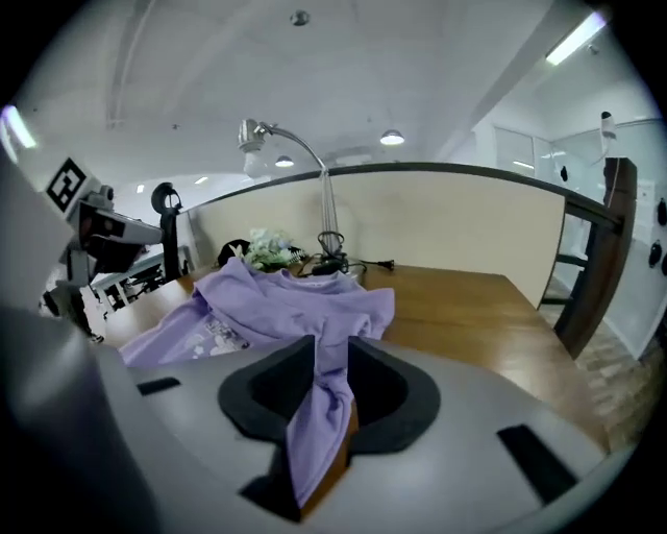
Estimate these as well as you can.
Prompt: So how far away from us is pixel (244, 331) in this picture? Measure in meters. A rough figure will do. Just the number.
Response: 0.20

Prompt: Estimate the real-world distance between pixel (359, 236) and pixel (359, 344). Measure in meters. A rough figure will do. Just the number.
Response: 0.38

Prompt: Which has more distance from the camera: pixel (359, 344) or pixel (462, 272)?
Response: pixel (462, 272)

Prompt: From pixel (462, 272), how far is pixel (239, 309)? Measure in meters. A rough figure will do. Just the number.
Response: 0.51

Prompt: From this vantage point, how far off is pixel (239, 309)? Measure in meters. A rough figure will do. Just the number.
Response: 0.22

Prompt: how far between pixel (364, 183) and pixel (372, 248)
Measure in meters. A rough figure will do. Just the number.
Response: 0.18

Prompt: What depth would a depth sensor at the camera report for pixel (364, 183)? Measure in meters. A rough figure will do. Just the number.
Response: 0.40

